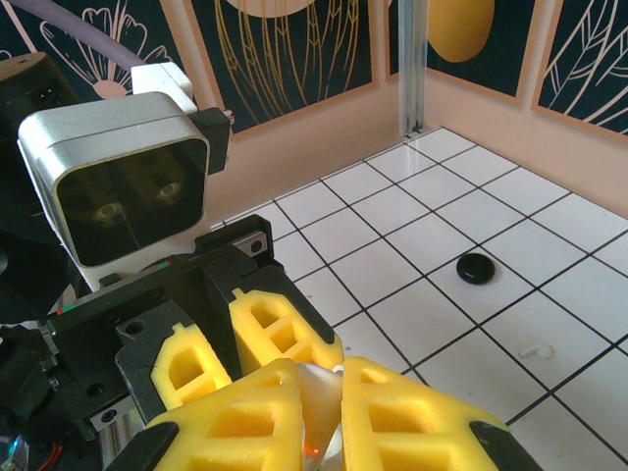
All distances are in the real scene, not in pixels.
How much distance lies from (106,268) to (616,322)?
1.744 ft

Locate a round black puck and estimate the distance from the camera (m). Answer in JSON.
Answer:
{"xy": [476, 268], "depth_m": 0.516}

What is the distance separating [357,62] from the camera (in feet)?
2.450

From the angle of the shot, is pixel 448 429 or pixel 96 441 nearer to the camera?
pixel 448 429

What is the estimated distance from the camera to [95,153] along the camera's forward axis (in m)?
0.090

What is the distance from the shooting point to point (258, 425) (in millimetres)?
72

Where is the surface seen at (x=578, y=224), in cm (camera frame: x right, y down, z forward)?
(38.9, -2.3, 56.4)

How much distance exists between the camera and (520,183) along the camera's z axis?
0.650 meters

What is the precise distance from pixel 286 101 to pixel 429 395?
0.712m

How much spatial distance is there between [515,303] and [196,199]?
474 mm

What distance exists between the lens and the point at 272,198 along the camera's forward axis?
0.734 metres

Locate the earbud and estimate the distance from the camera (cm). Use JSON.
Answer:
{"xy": [316, 397], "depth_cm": 9.1}

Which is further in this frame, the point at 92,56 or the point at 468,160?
the point at 468,160

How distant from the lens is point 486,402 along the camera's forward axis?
403 mm

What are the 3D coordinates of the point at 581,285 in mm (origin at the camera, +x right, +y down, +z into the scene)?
(341, 58, 489)

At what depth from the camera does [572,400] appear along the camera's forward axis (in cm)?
39.2

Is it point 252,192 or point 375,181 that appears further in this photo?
point 252,192

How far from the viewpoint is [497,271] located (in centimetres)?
52.5

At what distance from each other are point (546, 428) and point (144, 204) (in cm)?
43.1
